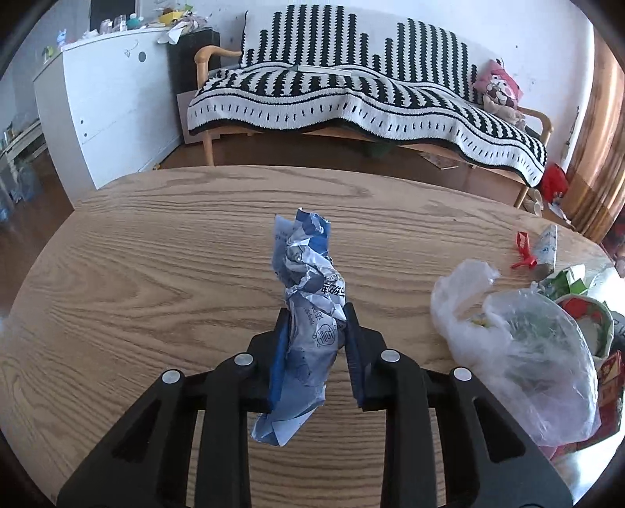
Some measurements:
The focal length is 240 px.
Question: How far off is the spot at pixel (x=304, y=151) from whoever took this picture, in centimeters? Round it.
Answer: Maybe 129 cm.

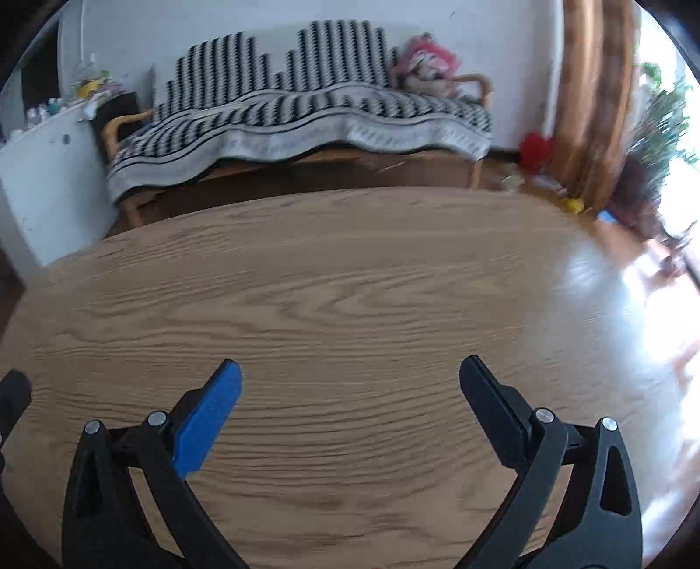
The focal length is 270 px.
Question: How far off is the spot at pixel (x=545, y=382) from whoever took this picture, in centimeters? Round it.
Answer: Maybe 19 cm.

